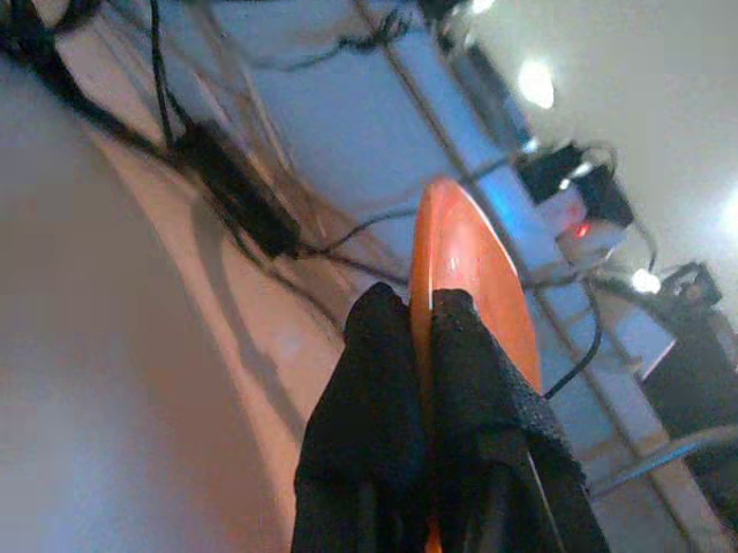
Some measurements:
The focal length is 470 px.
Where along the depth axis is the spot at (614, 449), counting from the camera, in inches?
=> about 20.4 in
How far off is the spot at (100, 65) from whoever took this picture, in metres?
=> about 0.332 m
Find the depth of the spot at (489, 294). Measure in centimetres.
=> about 18.6 cm
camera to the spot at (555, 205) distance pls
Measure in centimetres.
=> about 50.5 cm
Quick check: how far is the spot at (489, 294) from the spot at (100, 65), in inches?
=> about 12.8 in
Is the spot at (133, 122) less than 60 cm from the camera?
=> yes
